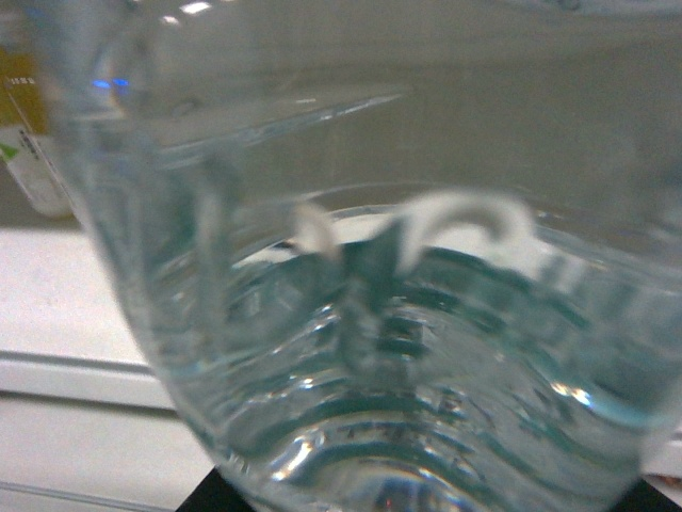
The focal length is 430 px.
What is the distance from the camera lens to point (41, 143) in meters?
0.372

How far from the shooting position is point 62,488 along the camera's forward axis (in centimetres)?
51.1

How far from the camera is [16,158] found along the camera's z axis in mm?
380

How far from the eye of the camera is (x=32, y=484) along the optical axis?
51.8 centimetres

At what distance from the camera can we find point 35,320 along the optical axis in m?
0.326

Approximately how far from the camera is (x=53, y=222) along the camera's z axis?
43.5 centimetres

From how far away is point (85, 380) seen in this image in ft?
0.954

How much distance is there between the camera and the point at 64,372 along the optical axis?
293 millimetres

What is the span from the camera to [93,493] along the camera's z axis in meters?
0.503
